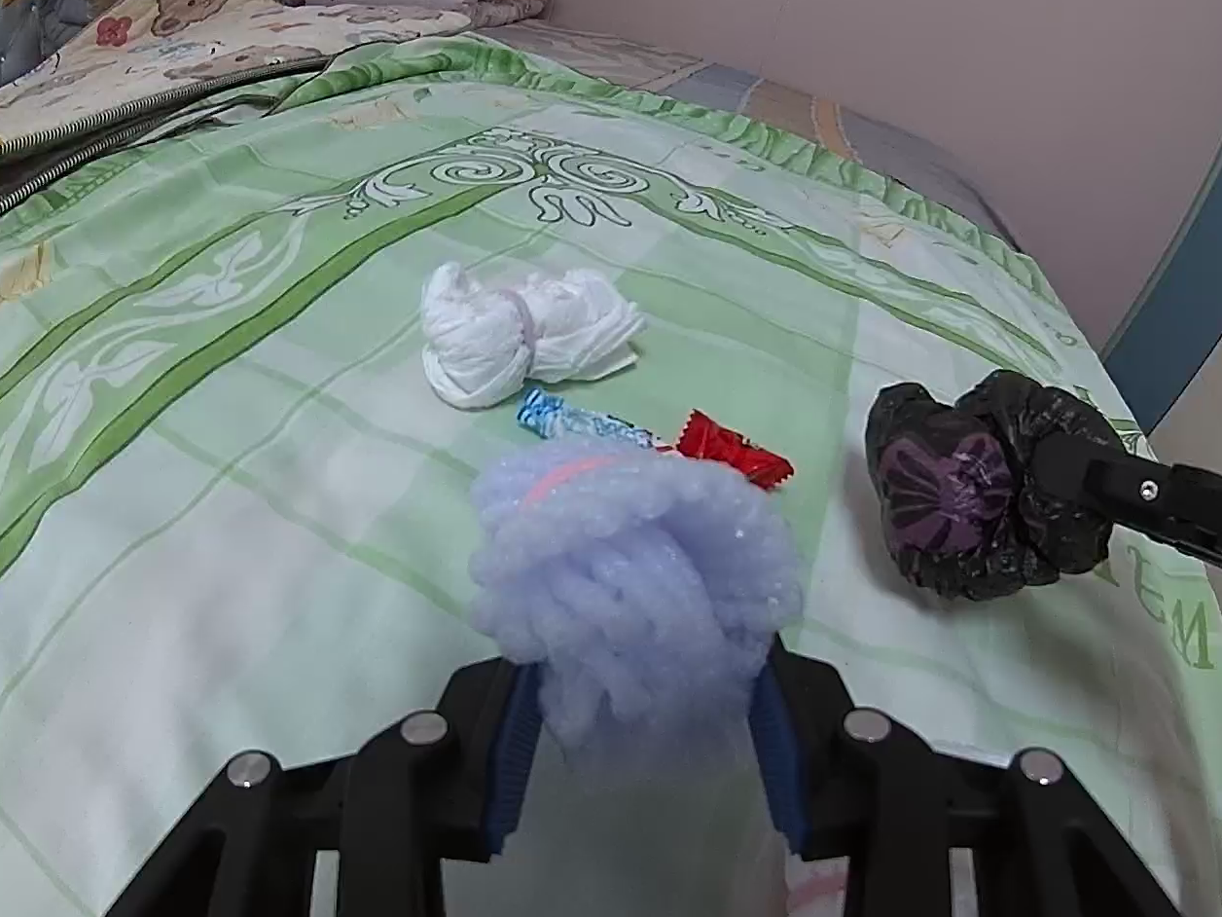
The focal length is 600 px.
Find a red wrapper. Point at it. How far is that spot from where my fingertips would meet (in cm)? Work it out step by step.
Where the fingertips would meet: pixel (641, 623), depth ~ 13.1 cm
Red wrapper: pixel (702, 439), depth ~ 19.4 cm
Forward = object depth - fingertip depth = 19.4 - 13.1 = 6.3 cm
Right of the fingertips ~ 2.0 cm
Down from the fingertips ~ -4.4 cm
Distance = sqrt(forward**2 + right**2 + down**2) = sqrt(6.3**2 + 2.0**2 + (-4.4)**2) = 7.9 cm
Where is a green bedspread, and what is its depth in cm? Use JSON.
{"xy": [167, 523], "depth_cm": 13.4}
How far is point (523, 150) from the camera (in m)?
0.404
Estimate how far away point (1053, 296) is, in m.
0.569
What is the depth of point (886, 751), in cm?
7.1
